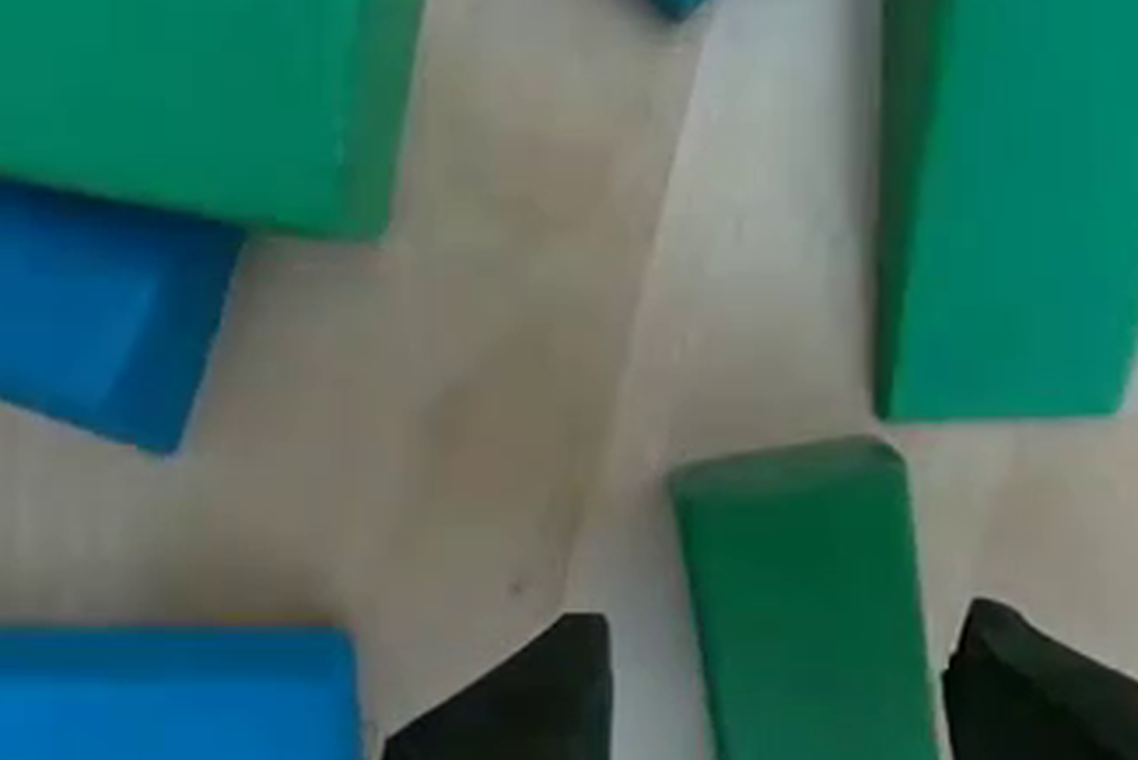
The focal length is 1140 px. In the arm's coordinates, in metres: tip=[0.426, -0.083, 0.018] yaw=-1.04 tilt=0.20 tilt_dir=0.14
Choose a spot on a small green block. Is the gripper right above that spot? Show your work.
Small green block: pixel (817, 747)
Spot straight below the gripper: (773, 627)
Error right in the picture ≈ 0.005 m
Error up in the picture ≈ -0.013 m
Picture right, in the arm's axes = (cos(yaw), sin(yaw)) = (cos(-1.04), sin(-1.04)) = (0.506, -0.862)
Picture up, in the arm's axes = (-sin(yaw), cos(yaw)) = (0.862, 0.506)
Move = error right · picture right + error up · picture up = 0.005 · (0.506, -0.862) + (-0.013) · (0.862, 0.506) = (-0.009, -0.011) m
New position = tip + move = (0.426, -0.083) + (-0.009, -0.011) = (0.417, -0.094) m
Distance to move = √((-0.009)² + (-0.011)²) = 0.014 m
Lined up (within 0.02 m)? 0.014 < 0.02, so yes
